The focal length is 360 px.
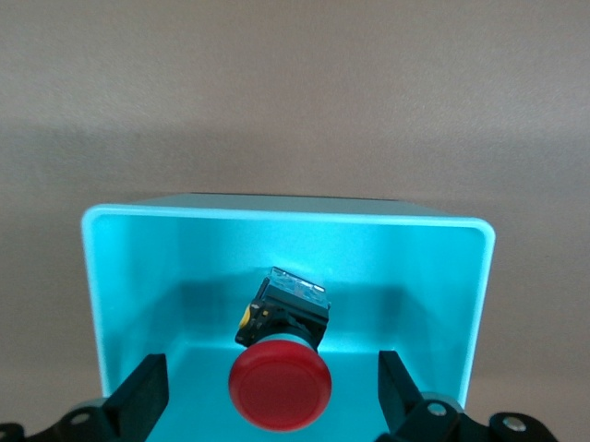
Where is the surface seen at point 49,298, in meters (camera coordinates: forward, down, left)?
(0.208, 0.045, 0.144)

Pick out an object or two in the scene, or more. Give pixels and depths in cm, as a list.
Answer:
- red button (280, 388): 12.7 cm

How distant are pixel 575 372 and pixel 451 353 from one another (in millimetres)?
133

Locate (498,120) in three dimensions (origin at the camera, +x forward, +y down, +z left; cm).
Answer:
(18.2, -5.2, -10.4)

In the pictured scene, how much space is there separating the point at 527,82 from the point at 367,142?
85 millimetres

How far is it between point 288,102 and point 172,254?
0.10 m

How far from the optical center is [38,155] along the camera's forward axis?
189 millimetres

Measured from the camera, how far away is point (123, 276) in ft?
0.47

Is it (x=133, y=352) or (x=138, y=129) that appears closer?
(x=133, y=352)

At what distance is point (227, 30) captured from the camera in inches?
6.83

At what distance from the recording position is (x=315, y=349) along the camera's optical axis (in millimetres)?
143

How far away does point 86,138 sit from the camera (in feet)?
0.61

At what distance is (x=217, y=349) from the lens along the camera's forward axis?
8.27 inches

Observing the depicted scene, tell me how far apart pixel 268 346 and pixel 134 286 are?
0.219 ft

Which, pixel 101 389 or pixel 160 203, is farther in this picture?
pixel 101 389

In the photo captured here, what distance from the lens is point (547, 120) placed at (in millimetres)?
182

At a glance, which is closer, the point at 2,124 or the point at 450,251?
the point at 450,251

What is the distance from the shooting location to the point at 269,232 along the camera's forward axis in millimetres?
196
